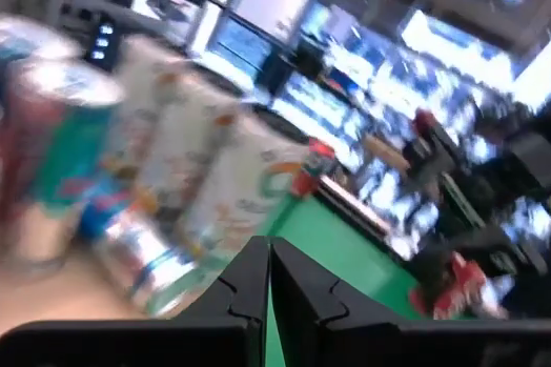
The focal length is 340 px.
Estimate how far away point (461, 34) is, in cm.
300.6
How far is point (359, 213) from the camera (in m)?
0.755
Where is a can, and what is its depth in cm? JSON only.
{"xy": [66, 96], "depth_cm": 17.3}
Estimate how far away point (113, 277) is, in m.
0.259
